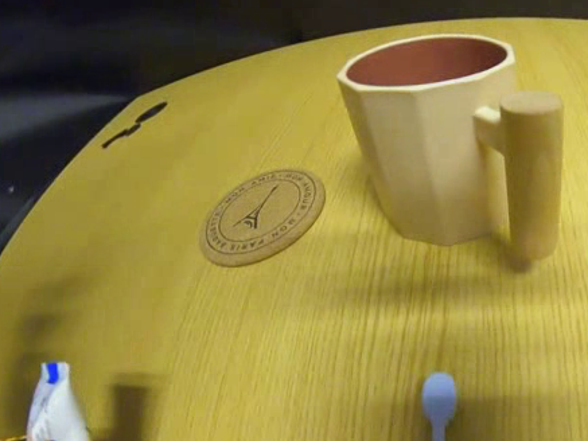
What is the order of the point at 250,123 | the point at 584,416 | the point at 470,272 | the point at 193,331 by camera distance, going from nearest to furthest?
the point at 584,416, the point at 470,272, the point at 193,331, the point at 250,123

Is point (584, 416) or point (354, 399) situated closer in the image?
point (584, 416)

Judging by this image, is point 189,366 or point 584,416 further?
point 189,366

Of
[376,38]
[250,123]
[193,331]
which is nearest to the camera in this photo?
[193,331]

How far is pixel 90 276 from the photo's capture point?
323mm

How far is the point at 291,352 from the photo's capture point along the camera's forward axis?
0.183 m

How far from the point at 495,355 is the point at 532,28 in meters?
0.463

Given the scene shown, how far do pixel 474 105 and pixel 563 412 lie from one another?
0.132 meters

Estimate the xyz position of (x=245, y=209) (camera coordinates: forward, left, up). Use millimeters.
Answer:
(285, 32, 9)

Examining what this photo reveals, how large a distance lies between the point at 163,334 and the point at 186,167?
0.645 ft

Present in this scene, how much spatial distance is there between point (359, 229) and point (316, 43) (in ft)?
1.465

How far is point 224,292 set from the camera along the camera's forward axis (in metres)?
0.233

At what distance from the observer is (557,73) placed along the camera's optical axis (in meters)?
0.306

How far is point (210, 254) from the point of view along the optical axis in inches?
10.38

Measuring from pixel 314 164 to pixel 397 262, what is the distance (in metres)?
0.124

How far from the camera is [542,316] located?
0.476ft

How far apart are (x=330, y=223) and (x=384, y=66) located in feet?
0.326

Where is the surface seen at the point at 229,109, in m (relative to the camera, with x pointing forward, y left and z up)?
(0.461, 0.078, 0.138)

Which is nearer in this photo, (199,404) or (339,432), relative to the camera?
(339,432)

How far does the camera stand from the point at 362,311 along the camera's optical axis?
0.184 metres

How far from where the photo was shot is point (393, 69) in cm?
19.8

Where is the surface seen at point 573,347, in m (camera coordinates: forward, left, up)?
(0.129, -0.103, -0.051)

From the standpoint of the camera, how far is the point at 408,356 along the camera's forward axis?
0.157m
